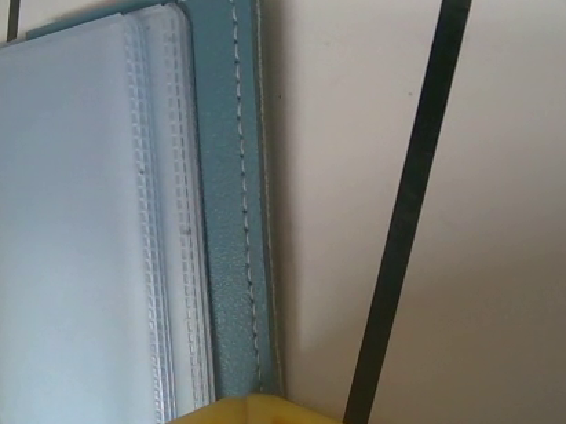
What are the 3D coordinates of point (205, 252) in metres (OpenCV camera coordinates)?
(-0.013, 0.007, 0.092)

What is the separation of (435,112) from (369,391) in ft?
0.142

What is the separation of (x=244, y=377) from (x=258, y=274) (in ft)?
0.060

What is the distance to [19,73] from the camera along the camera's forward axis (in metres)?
0.110

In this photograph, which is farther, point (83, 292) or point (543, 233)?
point (83, 292)

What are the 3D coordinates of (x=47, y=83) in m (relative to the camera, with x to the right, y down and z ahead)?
(-0.047, -0.026, 0.106)

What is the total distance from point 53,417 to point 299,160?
0.257 ft

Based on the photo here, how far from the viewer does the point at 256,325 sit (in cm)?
8.9

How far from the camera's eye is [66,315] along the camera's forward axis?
10.7 centimetres

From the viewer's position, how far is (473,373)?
3.07 inches

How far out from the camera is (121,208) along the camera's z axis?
0.320 ft

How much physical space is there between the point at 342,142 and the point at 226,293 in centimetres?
3.1

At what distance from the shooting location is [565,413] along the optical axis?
73 millimetres

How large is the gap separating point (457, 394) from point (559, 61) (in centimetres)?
4.6

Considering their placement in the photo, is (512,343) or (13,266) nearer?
(512,343)

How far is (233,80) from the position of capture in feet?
0.284

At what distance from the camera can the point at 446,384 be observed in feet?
0.261

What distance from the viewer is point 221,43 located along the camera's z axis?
87 millimetres

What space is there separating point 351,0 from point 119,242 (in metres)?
0.057

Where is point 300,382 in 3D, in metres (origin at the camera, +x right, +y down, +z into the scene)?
(0.003, 0.029, 0.091)

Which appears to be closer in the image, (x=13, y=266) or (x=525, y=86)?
(x=525, y=86)
